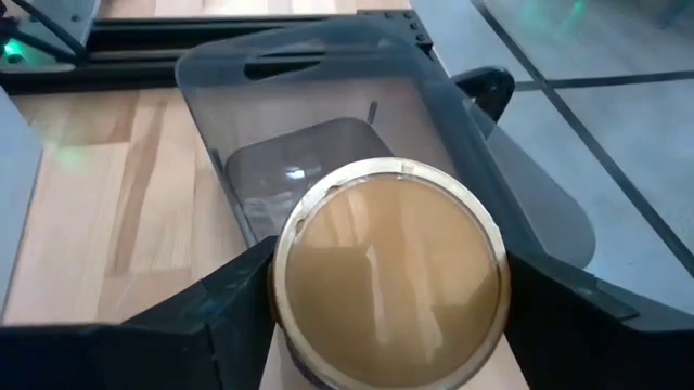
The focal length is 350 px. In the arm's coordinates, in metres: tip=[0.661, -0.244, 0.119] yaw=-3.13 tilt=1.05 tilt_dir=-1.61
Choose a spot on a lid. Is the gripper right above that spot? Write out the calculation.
Lid: pixel (392, 269)
Spot straight below the gripper: (382, 255)
Offset right in the picture ≈ -0.002 m
Offset up in the picture ≈ -0.016 m
Picture right, in the arm's axes = (cos(yaw), sin(yaw)) = (cos(-3.13), sin(-3.13)) = (-1.000, -0.012)
Picture up, in the arm's axes = (-sin(yaw), cos(yaw)) = (0.012, -1.000)
Move = offset right × picture right + offset up × picture up = -0.002 × (-1.000, -0.012) + (-0.016) × (0.012, -1.000) = (0.002, 0.016) m
New position = tip + move = (0.661, -0.244) + (0.002, 0.016) = (0.663, -0.228) m
Length of the move = √(0.002² + 0.016²) = 0.016 m
Lined up (within 0.02 m)? 0.016 < 0.02, so yes
